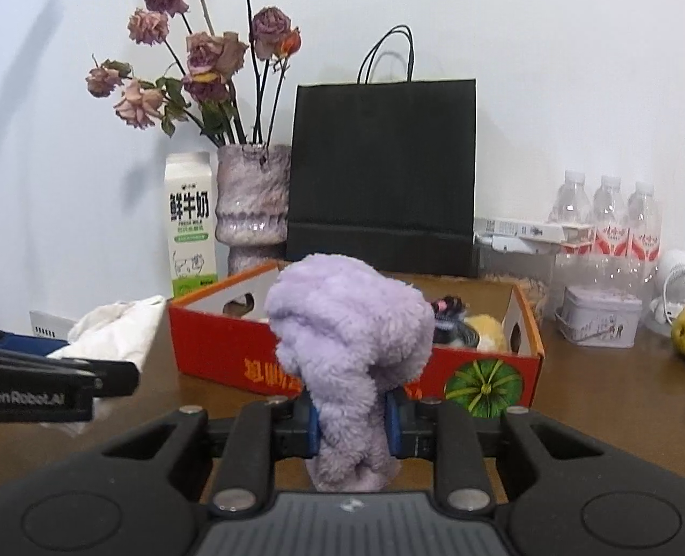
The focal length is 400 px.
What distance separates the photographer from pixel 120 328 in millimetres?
201

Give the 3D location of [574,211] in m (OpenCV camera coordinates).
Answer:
(0.341, -0.100, 0.510)

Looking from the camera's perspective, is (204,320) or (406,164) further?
(406,164)

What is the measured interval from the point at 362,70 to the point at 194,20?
0.380 metres

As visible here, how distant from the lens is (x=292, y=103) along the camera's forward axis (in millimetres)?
621

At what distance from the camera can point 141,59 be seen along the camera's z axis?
2.246 ft

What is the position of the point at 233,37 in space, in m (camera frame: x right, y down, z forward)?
(-0.140, -0.306, 0.426)

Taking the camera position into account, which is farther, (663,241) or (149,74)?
(149,74)

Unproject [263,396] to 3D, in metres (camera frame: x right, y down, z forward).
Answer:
(-0.069, 0.103, 0.332)

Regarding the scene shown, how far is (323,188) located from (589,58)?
474 mm

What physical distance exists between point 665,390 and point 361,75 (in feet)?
1.990

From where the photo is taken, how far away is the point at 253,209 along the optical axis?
544 mm

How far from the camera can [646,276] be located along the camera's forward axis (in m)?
0.469

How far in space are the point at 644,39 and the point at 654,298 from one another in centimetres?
43.3

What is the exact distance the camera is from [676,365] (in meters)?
0.356

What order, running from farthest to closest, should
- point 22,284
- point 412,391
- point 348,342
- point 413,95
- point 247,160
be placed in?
point 22,284
point 247,160
point 413,95
point 412,391
point 348,342

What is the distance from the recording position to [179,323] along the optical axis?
1.133 ft

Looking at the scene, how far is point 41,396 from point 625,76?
0.745 metres

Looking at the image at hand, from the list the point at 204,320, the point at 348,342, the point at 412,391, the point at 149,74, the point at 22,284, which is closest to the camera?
the point at 348,342

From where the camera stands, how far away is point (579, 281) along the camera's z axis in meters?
0.501

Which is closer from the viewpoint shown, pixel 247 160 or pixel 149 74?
pixel 247 160

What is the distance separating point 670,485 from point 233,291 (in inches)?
17.52

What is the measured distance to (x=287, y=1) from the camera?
58.1 centimetres
